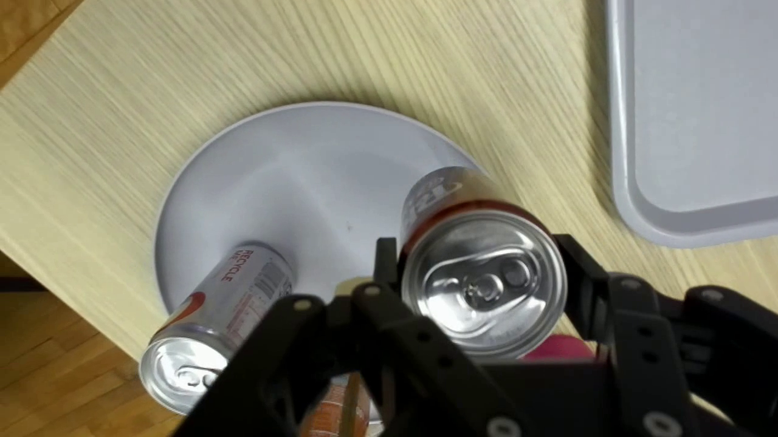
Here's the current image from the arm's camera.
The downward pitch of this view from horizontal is 66 degrees.
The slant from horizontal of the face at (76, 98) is 0 degrees.
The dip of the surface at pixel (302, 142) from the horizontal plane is 12 degrees.
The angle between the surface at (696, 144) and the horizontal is 0 degrees.
